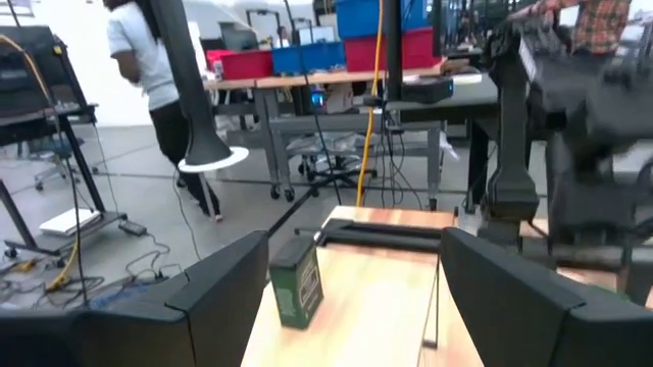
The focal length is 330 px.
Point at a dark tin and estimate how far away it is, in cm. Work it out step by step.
Position in the image: (297, 285)
Edge pixels: (289, 240), (303, 329)
Apparent size = √((303 - 289)² + (329 - 240)²) = 90 px
Real size ≈ 9.3 cm
Distance = focal length × real size / apparent size = 330 × 9.3 / 90 = 34.1 cm
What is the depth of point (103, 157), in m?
4.218
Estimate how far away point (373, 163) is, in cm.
295.1
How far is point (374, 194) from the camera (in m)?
2.628
